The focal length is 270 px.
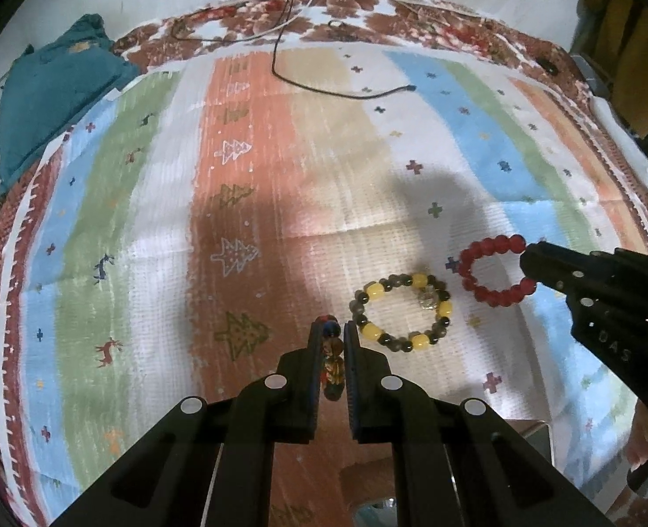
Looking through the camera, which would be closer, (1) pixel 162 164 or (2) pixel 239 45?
(1) pixel 162 164

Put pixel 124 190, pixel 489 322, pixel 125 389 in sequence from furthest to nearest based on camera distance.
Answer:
pixel 124 190 → pixel 489 322 → pixel 125 389

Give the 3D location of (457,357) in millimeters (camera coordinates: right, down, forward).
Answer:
(108, 77, 192)

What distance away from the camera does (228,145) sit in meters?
0.270

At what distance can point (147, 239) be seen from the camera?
215mm

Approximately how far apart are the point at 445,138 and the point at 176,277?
33.7 centimetres

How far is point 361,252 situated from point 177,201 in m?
0.184

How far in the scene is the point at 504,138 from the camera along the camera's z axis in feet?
1.020

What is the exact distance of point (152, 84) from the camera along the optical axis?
33.2cm

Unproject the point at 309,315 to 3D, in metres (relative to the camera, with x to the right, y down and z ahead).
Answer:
(-0.011, 0.039, 0.202)

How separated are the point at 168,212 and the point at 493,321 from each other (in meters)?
0.318

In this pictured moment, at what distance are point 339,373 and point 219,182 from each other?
21.5cm

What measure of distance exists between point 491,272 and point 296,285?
0.589 feet

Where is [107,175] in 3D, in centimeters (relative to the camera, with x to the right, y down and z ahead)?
(-27.8, -11.3, 25.2)

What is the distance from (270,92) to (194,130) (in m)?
0.115

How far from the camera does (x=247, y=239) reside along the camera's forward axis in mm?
224

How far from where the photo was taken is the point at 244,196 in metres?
0.242

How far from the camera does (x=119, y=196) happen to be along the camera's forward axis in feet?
0.775

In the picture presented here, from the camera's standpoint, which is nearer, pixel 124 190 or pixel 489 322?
pixel 489 322

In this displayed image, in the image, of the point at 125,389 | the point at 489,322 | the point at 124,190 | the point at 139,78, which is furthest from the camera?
the point at 139,78

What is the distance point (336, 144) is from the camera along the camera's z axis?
27.6 centimetres

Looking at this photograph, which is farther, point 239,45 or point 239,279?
point 239,45

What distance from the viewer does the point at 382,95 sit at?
12.77 inches
